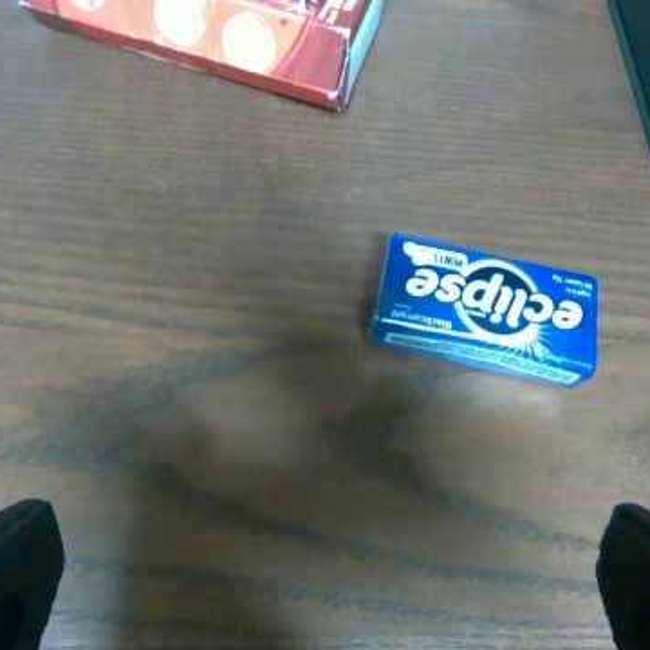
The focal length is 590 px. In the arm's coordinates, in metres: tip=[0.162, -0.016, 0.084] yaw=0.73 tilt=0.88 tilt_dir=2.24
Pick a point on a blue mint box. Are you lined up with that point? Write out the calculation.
Blue mint box: at (492, 313)
Where the gripper would land if it went straight down: (297, 560)
Offset right in the image: about 0.062 m
Offset up in the image: about 0.077 m
Image right, in the arm's axes = (cos(yaw), sin(yaw)) = (cos(0.73), sin(0.73)) = (0.745, 0.667)
Image up, in the arm's axes = (-sin(yaw), cos(yaw)) = (-0.667, 0.745)
Move = offset right * image right + offset up * image up = 0.062 * (0.745, 0.667) + 0.077 * (-0.667, 0.745) = (-0.005, 0.099) m
Target = tip + move = (0.162, -0.016) + (-0.005, 0.099) = (0.157, 0.083) m
Length of the move = sqrt((-0.005)^2 + 0.099^2) = 0.099 m
Lined up (within 0.02 m)? 0.099 >= 0.02, so no
